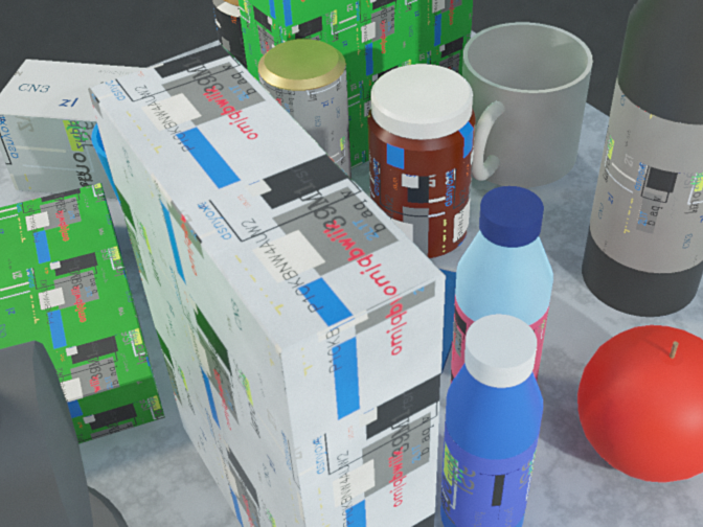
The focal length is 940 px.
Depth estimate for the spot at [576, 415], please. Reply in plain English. Roughly 53.7 cm from the viewpoint.
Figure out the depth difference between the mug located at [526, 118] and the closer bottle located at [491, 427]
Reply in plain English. 23.0 cm more distance.
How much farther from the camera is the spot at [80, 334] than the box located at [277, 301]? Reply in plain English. Just about 25.3 cm.
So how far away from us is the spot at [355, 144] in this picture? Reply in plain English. Estimated at 69.0 cm.
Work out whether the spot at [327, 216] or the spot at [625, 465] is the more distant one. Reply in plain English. The spot at [625, 465] is further away.
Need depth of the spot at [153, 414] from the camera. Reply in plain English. Approximately 54.3 cm.
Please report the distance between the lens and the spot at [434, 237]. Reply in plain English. The spot at [434, 237] sits about 61.2 cm away.
